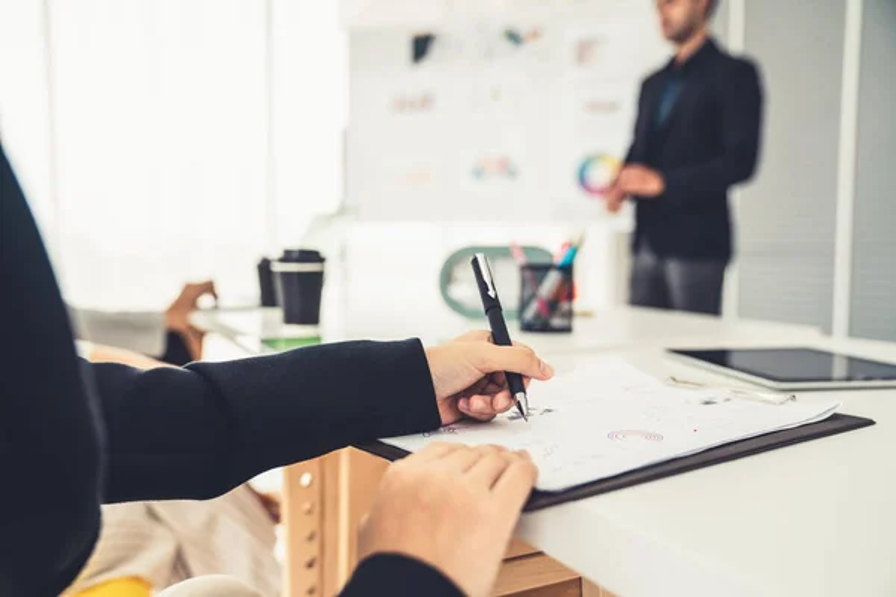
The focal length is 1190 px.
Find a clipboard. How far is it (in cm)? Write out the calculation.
Pixel: (674, 463)
Endpoints: (365, 449), (871, 423)
Apparent size = √((871 - 365)² + (449 - 423)²) = 507 px
True size ≈ 34.0 cm
Depth = focal length × true size / apparent size = 1190 × 34.0 / 507 = 79.8 cm
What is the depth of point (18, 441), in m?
0.64
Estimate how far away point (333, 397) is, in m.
0.84
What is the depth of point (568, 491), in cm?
75.1
